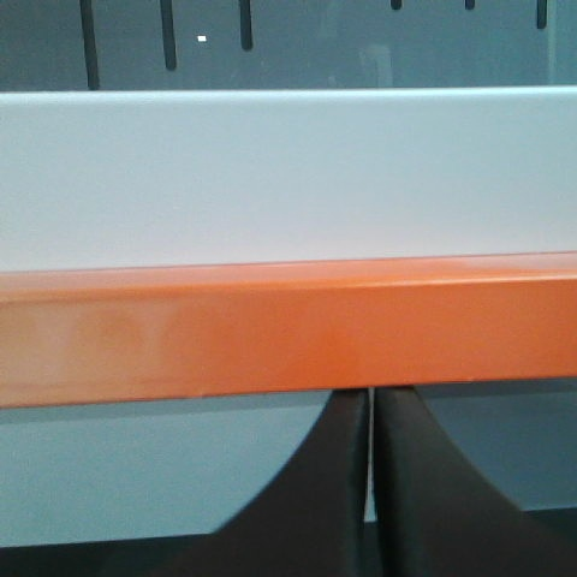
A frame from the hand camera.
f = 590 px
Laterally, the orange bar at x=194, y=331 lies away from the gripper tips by 2.9 centimetres to the left.
